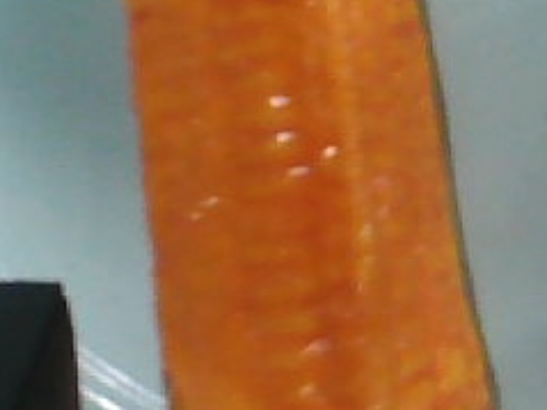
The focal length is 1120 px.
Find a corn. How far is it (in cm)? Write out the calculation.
Position in the image: (323, 356)
Edge pixels: (141, 132), (433, 84)
Span in the image = sqrt((433 - 141)^2 + (132 - 84)^2) = 296 px
Real span: about 3.8 cm
Depth = focal length * real span / span in the image = 1120 * 3.8 / 296 = 14.4 cm
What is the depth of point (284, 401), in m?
0.14
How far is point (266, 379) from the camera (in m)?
0.14
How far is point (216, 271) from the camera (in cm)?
13.8
